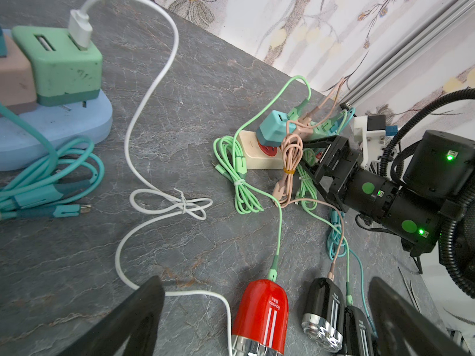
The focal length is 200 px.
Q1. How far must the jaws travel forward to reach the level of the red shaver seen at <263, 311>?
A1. Roughly 5.1 cm.

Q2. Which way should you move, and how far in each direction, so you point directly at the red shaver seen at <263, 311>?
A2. 0.4 cm left / 10.3 cm down.

